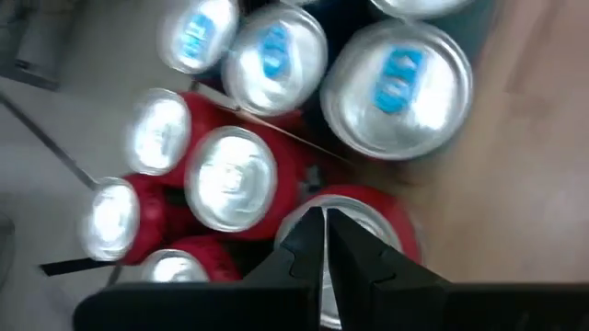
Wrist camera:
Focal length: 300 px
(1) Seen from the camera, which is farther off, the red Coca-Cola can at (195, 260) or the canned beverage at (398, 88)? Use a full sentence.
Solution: Seen from the camera, of the red Coca-Cola can at (195, 260) and the canned beverage at (398, 88) the further one is the red Coca-Cola can.
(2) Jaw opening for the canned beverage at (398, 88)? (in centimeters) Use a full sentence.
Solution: The canned beverage at (398, 88) measures 5.3cm across.
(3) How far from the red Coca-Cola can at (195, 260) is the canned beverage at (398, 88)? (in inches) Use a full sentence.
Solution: Taking depth into account, the canned beverage at (398, 88) and the red Coca-Cola can at (195, 260) are 5.2in apart.
